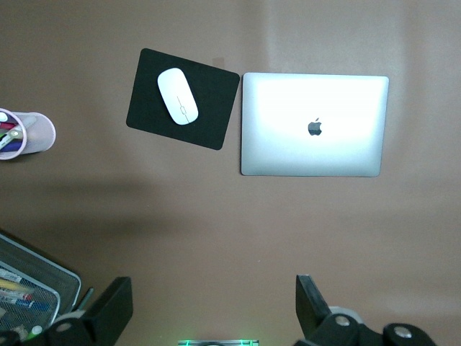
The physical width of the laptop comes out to 0.209 m.
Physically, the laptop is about 0.303 m in length.
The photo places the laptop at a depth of 0.588 m.
